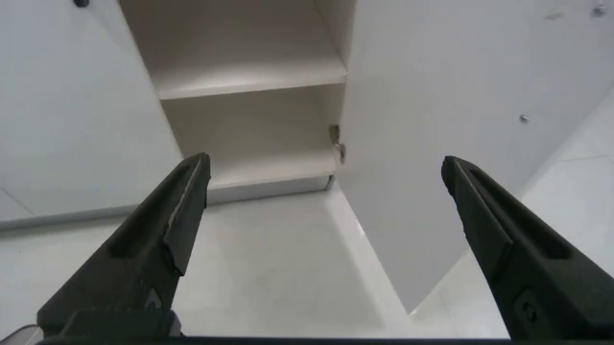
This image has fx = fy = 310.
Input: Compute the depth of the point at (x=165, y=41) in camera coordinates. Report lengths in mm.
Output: The camera is 710 mm from the point at (x=165, y=41).
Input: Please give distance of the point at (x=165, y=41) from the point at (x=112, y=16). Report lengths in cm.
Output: About 23.3 cm.
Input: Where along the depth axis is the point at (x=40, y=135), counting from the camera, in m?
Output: Estimated at 0.635 m.
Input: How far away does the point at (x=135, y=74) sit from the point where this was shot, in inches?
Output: Approximately 22.1 in.
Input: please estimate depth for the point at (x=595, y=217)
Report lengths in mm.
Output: Roughly 897 mm from the viewpoint.
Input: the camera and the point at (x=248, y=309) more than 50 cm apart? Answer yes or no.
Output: yes
